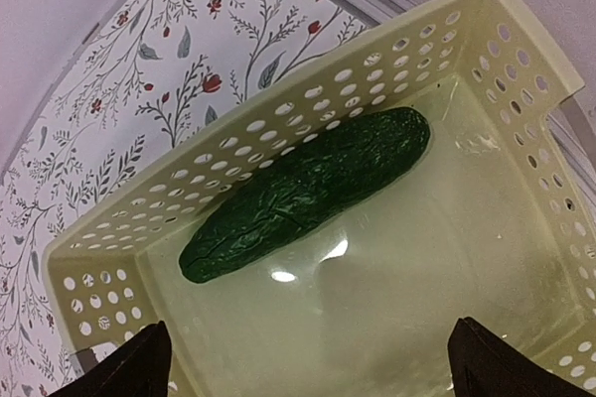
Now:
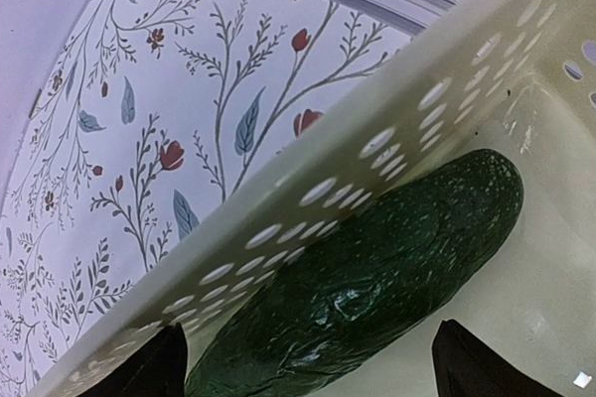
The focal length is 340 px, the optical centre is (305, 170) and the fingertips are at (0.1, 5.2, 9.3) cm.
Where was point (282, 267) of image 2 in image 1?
[278, 158]
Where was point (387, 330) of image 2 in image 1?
[337, 193]
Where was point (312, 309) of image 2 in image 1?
[294, 172]
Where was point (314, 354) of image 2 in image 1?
[291, 203]
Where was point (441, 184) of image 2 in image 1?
[377, 117]
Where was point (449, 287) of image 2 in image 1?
[375, 175]
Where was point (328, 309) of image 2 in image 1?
[303, 173]
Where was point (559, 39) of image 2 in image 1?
[467, 55]
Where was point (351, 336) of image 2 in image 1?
[315, 191]
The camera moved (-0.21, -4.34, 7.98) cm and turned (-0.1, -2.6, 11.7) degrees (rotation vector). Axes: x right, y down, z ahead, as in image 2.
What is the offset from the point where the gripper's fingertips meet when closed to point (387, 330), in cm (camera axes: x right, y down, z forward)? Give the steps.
In image 1: (337, 193)
Lens distortion: too large to triangulate
Depth by eye ≈ 9.4 cm
Right of the camera ≈ 2.5 cm
Down from the camera ≈ 4.9 cm
From the fingertips = (right, down, depth) − fingertips = (2.5, 4.9, 9.4) − (0.1, 5.2, 9.3) = (2.4, -0.3, 0.1) cm
Between the fingers? maybe
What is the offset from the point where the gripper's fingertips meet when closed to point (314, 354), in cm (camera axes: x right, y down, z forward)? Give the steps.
In image 1: (291, 203)
Lens distortion: too large to triangulate
Depth by eye ≈ 9.4 cm
Right of the camera ≈ 0.3 cm
Down from the camera ≈ 5.7 cm
From the fingertips = (right, down, depth) − fingertips = (0.3, 5.7, 9.4) − (0.1, 5.2, 9.3) = (0.2, 0.5, 0.1) cm
Between the fingers? yes
